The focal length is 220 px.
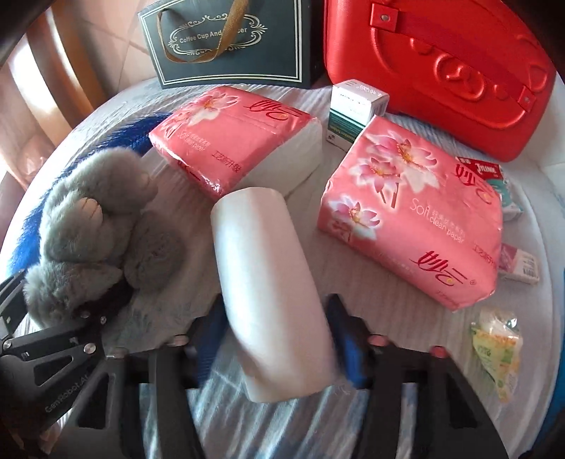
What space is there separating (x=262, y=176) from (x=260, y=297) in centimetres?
6.8

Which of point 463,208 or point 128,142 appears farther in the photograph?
point 128,142

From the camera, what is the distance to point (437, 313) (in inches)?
4.37

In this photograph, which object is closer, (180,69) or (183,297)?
(183,297)

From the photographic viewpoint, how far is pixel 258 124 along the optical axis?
12.0cm

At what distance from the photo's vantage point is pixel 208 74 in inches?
9.65

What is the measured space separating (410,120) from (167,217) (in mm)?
287

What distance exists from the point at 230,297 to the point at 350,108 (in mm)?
154

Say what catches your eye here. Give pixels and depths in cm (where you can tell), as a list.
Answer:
- red case [441,70]
- white paper roll [268,282]: 8.8 cm

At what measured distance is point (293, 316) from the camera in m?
0.082

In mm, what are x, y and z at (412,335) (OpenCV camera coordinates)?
(84, 59, 107)

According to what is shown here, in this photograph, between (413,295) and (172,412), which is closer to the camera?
(172,412)

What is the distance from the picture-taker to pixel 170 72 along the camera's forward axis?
0.250 m

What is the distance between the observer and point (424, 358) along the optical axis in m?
0.061

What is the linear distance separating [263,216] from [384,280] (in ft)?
0.281

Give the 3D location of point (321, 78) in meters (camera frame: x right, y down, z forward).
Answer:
(0.060, -0.226, 0.236)

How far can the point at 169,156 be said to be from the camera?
0.130m

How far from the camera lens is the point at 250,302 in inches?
3.38
